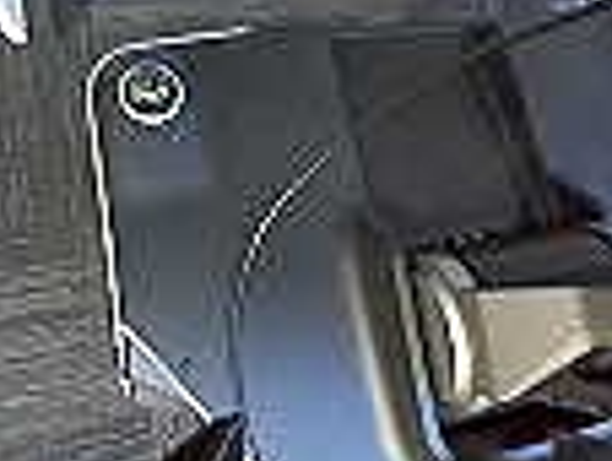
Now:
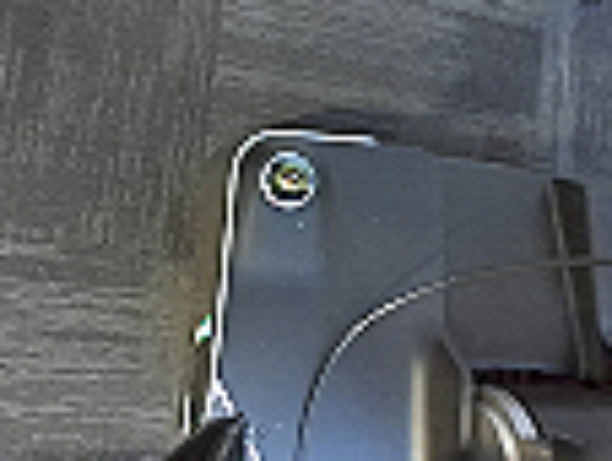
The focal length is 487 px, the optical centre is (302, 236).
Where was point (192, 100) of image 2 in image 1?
[76, 51]
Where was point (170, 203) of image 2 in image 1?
[83, 163]
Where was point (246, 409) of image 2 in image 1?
[163, 345]
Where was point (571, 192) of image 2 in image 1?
[488, 32]
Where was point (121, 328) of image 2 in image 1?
[67, 303]
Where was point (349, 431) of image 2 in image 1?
[282, 338]
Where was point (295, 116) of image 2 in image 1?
hidden
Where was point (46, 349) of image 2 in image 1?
out of view
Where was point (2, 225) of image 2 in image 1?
out of view
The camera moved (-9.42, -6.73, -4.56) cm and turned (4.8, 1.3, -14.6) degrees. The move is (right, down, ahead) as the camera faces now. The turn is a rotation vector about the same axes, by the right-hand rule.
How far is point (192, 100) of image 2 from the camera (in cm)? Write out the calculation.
Match in image 1: (76, 51)
Lens distortion: small
Corrected for the turn = (76, 51) rotated by (-4.8, -1.3, 14.6) degrees = (118, 44)
Disparity in x = 118 - 192 = -74 px
Pixels from centre = 118 - 302 = -184 px
Depth = (focal length × move right - pixels from centre × move ahead) / disparity = (487 × (-9.42) - (-184) × (-4.56)) / (-74) = (-4587.54 - 839.04) / (-74) = -5426.58 / (-74) = 73.3 cm
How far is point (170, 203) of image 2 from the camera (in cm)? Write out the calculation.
Match in image 1: (83, 163)
Lens distortion: small
Corrected for the turn = (83, 163) rotated by (-4.8, -1.3, 14.6) degrees = (93, 150)
Disparity in x = 93 - 170 = -77 px
Pixels from centre = 93 - 302 = -209 px
Depth = (focal length × move right - pixels from centre × move ahead) / disparity = (487 × (-9.42) - (-209) × (-4.56)) / (-77) = (-4587.54 - 953.04) / (-77) = -5540.58 / (-77) = 72.0 cm
